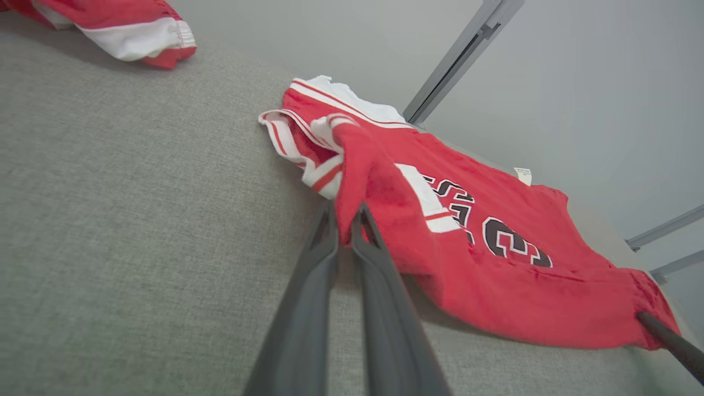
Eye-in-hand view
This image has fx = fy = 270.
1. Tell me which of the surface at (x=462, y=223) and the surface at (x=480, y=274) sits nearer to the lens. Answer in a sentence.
Out of the surface at (x=462, y=223) and the surface at (x=480, y=274), closest to the camera is the surface at (x=480, y=274).
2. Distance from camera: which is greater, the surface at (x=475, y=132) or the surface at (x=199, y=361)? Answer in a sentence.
Of the surface at (x=475, y=132) and the surface at (x=199, y=361), the one farther from the camera is the surface at (x=475, y=132).
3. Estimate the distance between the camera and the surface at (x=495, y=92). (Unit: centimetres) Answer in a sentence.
From the lens, the surface at (x=495, y=92) is about 64.2 cm away.
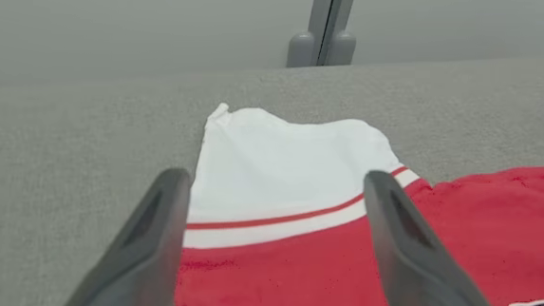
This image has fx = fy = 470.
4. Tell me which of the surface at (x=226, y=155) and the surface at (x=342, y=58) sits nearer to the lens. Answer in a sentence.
Out of the surface at (x=226, y=155) and the surface at (x=342, y=58), closest to the camera is the surface at (x=226, y=155).
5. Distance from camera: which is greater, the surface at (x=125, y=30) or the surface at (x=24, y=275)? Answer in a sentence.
Of the surface at (x=125, y=30) and the surface at (x=24, y=275), the one farther from the camera is the surface at (x=125, y=30).
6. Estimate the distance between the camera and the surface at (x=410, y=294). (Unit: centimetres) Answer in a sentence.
From the lens, the surface at (x=410, y=294) is about 7.7 cm away.
